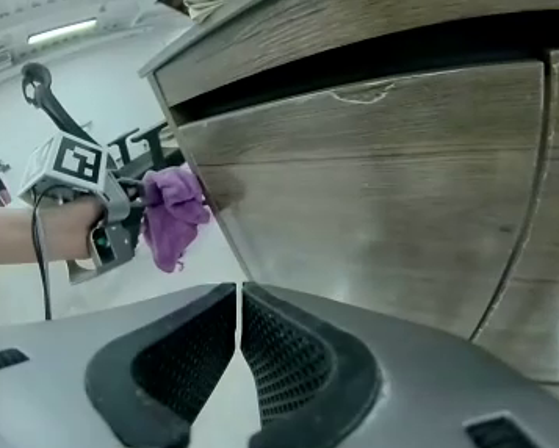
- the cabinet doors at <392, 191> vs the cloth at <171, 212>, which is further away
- The cloth is deeper.
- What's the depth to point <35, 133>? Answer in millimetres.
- 2520 millimetres, roughly.
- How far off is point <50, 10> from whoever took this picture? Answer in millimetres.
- It's roughly 1458 millimetres from the lens.
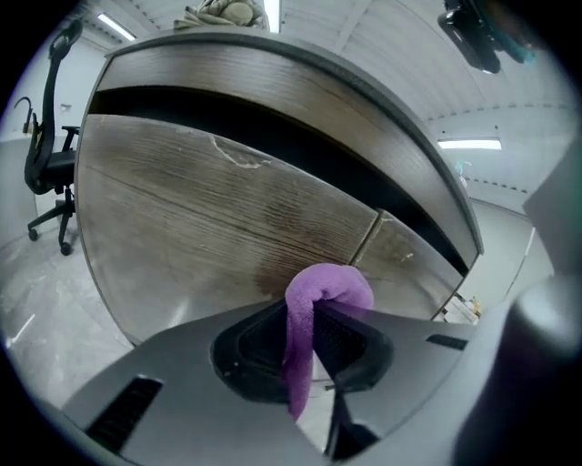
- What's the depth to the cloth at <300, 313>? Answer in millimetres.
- 88 millimetres, roughly.
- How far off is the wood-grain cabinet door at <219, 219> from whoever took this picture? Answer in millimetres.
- It's roughly 101 millimetres from the lens.
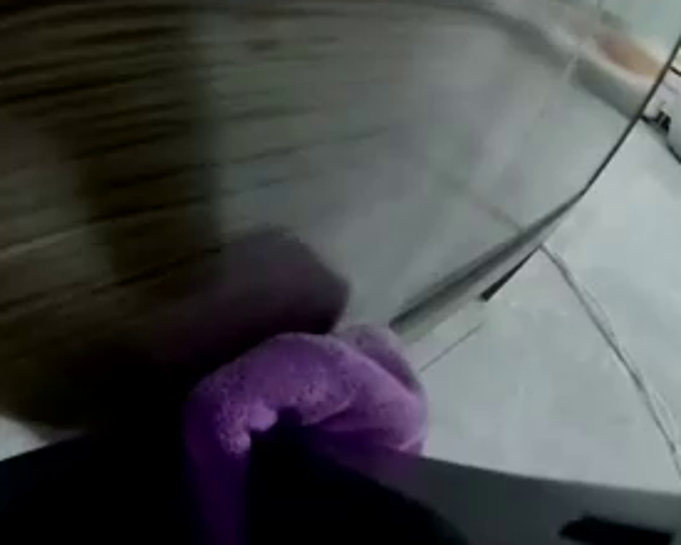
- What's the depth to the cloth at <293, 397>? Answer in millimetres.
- 100 millimetres, roughly.
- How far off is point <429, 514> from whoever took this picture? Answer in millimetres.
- It's roughly 63 millimetres from the lens.
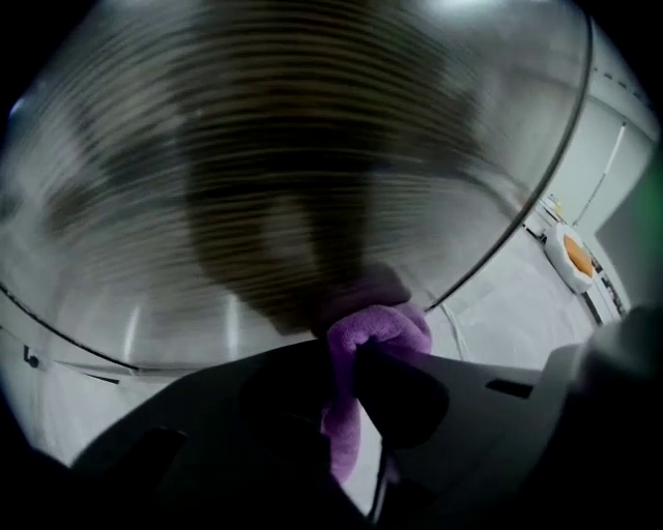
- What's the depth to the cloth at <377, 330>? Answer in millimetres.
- 91 millimetres, roughly.
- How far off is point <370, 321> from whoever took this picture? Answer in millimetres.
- It's roughly 93 millimetres from the lens.
